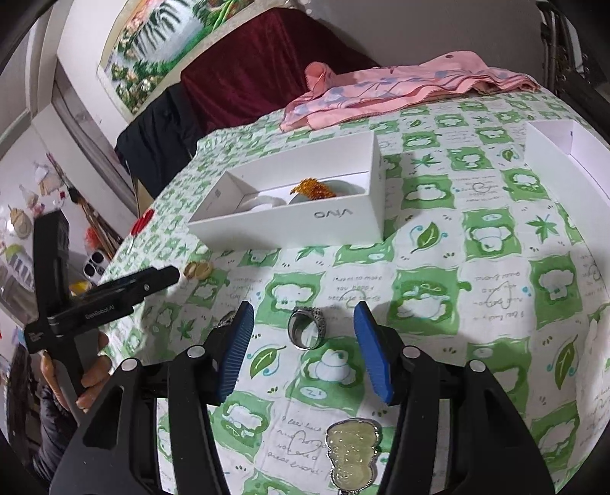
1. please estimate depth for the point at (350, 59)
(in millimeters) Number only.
515
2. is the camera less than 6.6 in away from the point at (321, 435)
Yes
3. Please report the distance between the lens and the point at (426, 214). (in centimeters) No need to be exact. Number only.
16
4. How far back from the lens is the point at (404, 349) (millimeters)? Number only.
76
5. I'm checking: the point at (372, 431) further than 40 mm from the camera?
Yes
